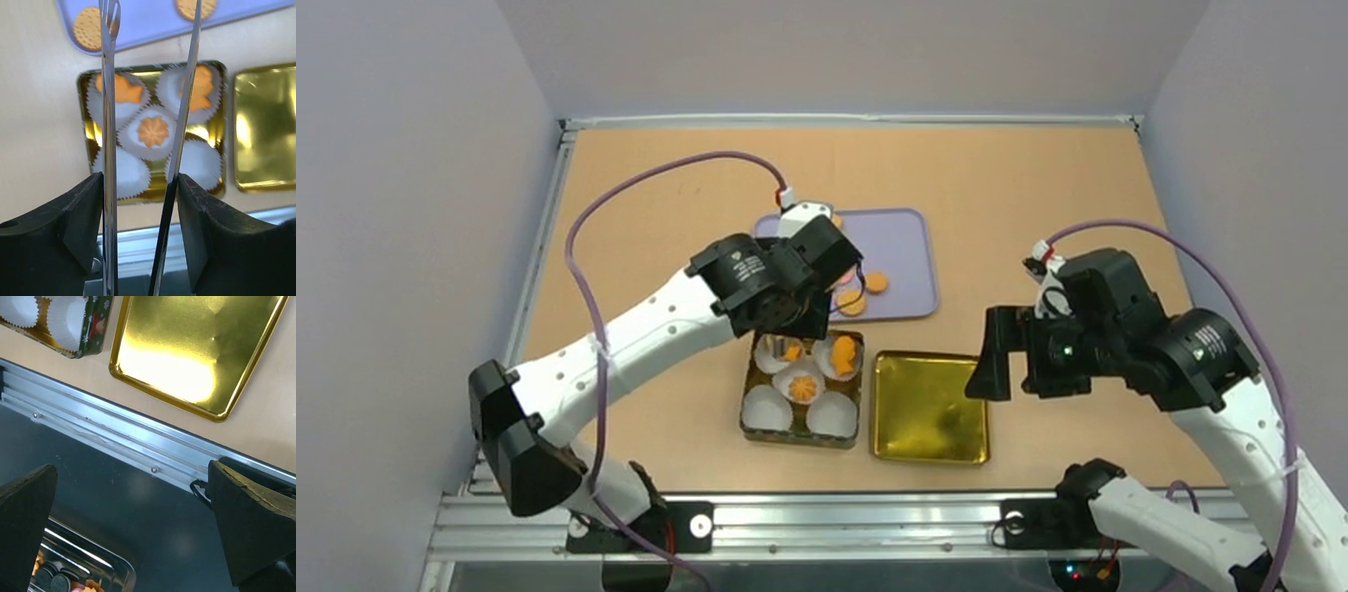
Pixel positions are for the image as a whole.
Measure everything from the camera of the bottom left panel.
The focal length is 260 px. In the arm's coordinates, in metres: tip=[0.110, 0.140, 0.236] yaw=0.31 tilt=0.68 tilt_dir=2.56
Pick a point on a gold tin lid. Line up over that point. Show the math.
Gold tin lid: pixel (199, 340)
Spot straight below the gripper: (214, 394)
Offset right in the picture ≈ -0.021 m
Offset up in the picture ≈ 0.065 m
Picture right, in the arm's axes = (cos(yaw), sin(yaw)) = (cos(0.31), sin(0.31)) = (0.952, 0.305)
Picture up, in the arm's axes = (-sin(yaw), cos(yaw)) = (-0.305, 0.952)
Move = offset right × picture right + offset up × picture up = -0.021 × (0.952, 0.305) + 0.065 × (-0.305, 0.952) = (-0.040, 0.055) m
Target = tip + move = (0.110, 0.140) + (-0.040, 0.055) = (0.070, 0.195) m
Distance to move = √((-0.040)² + 0.055²) = 0.068 m
Already lined up (within 0.02 m)? 0.068 ≥ 0.02, so no
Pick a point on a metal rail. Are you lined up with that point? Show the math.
Metal rail: pixel (126, 439)
Spot straight below the gripper: (214, 394)
Offset right in the picture ≈ -0.129 m
Offset up in the picture ≈ -0.082 m
Picture right, in the arm's axes = (cos(yaw), sin(yaw)) = (cos(0.31), sin(0.31)) = (0.952, 0.305)
Picture up, in the arm's axes = (-sin(yaw), cos(yaw)) = (-0.305, 0.952)
Move = offset right × picture right + offset up × picture up = -0.129 × (0.952, 0.305) + (-0.082) × (-0.305, 0.952) = (-0.098, -0.117) m
Target = tip + move = (0.110, 0.140) + (-0.098, -0.117) = (0.012, 0.023) m
Distance to move = √((-0.098)² + (-0.117)²) = 0.153 m
Lined up (within 0.02 m)? 0.153 ≥ 0.02, so no
